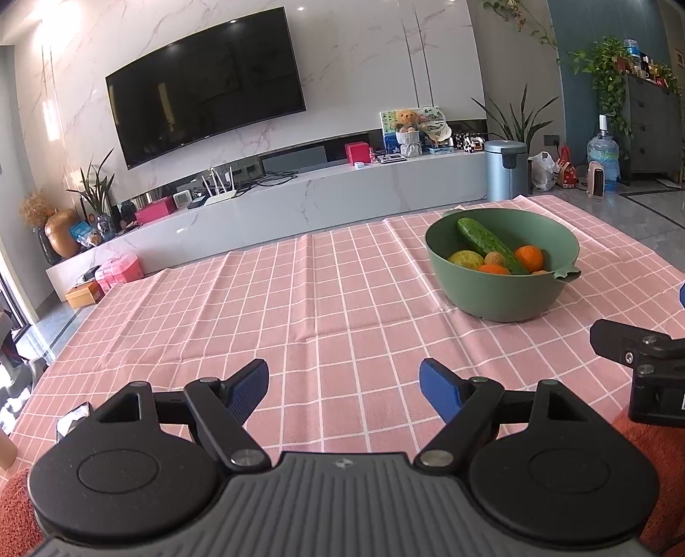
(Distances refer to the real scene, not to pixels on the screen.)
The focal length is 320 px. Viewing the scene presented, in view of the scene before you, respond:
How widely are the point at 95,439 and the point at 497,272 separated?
339mm

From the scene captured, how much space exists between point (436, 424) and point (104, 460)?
255mm

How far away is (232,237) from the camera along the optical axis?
5.993ft

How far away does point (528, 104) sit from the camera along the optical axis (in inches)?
70.01

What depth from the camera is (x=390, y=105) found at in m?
1.775

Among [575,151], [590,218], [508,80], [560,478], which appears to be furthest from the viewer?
[575,151]

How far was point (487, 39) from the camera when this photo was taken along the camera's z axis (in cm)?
155.5

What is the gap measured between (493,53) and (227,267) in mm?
2202

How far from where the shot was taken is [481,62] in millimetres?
1649

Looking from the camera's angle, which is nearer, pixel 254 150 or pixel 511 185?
pixel 511 185

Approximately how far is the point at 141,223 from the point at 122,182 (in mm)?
359

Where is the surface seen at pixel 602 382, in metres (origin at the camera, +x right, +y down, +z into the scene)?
(0.255, 0.099, 0.226)

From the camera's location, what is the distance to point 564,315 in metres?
0.319

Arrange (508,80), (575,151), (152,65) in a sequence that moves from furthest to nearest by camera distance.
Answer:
(575,151), (508,80), (152,65)

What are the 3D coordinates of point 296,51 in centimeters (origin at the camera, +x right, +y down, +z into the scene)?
(-27.5, -135.3, 155.2)

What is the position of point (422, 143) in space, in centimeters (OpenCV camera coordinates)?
(49.9, -84.3, 184.5)

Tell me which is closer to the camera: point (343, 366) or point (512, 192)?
point (343, 366)

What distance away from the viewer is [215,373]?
0.351m

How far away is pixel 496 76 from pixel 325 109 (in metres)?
1.200

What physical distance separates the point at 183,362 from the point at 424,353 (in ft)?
1.002

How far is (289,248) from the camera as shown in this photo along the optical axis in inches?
25.06

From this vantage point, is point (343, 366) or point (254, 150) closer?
point (343, 366)

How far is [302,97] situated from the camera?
1.626 m
